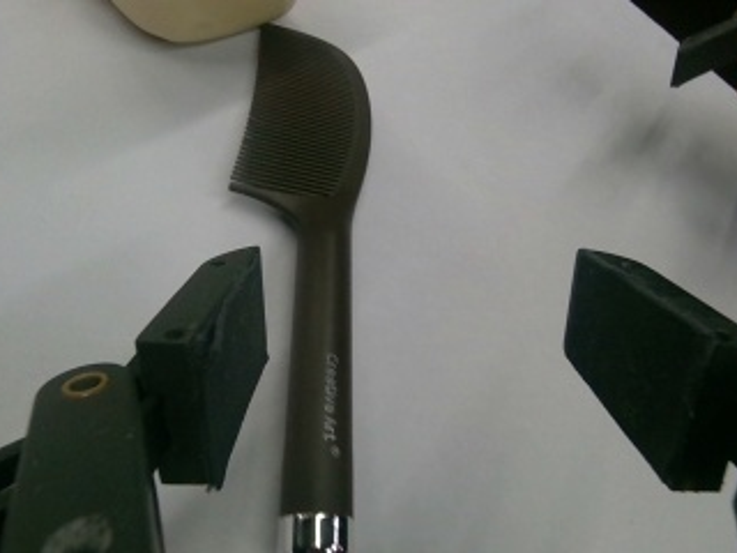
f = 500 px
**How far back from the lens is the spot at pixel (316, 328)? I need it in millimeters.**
149 millimeters.

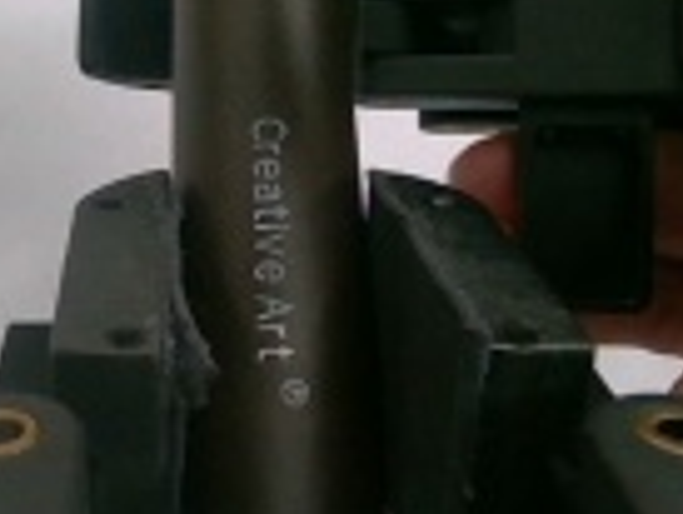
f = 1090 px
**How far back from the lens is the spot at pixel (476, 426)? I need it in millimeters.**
78 millimeters.

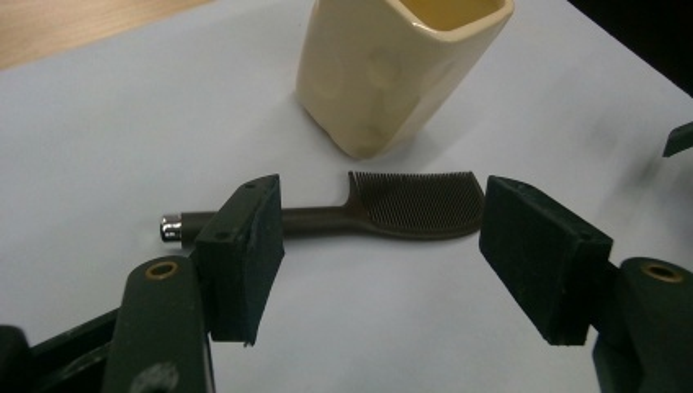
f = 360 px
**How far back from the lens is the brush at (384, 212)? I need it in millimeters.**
230 millimeters.

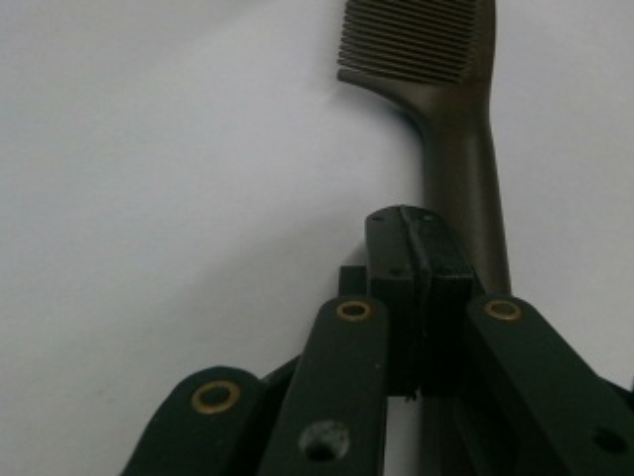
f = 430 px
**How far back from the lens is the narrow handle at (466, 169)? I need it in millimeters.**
102 millimeters.

